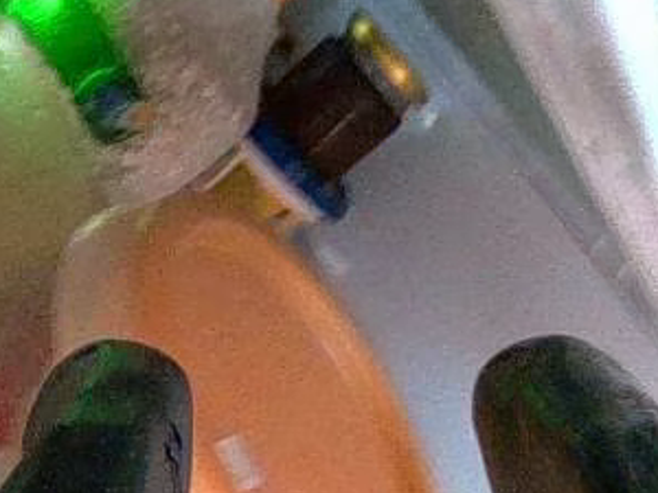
Please report how much more distance separates the camera from the spot at (x=211, y=14) than from the spot at (x=553, y=430).
Answer:
15.4 inches
Please report how much more distance separates the camera from the spot at (x=595, y=71) than from the spot at (x=115, y=452).
Answer:
3.2 inches
Please report how much more distance separates the camera from the spot at (x=334, y=110) than from the spot at (x=174, y=62).
Answer:
5.3 inches
Please give distance of the spot at (x=115, y=452) from the spot at (x=569, y=434).
Answer:
1.6 inches
